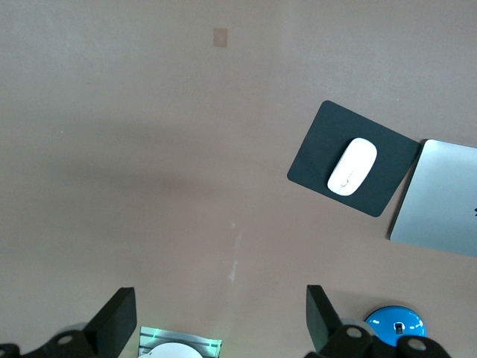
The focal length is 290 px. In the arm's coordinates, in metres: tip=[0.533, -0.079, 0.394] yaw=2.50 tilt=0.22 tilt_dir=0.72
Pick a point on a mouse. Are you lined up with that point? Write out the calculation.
Mouse: pixel (350, 173)
Where the gripper would land: (244, 151)
Gap right in the image: about 0.194 m
Gap up in the image: about -0.037 m
Image right, in the arm's axes = (cos(yaw), sin(yaw)) = (cos(2.50), sin(2.50)) = (-0.801, 0.598)
Image up, in the arm's axes = (-sin(yaw), cos(yaw)) = (-0.598, -0.801)
Move = gap right * image right + gap up * image up = 0.194 * (-0.801, 0.598) + (-0.037) * (-0.598, -0.801) = (-0.133, 0.146) m
New position = tip + move = (0.533, -0.079) + (-0.133, 0.146) = (0.400, 0.067) m
Length of the move = sqrt((-0.133)^2 + 0.146^2) = 0.197 m
Lined up (within 0.02 m)? 0.197 >= 0.02, so no
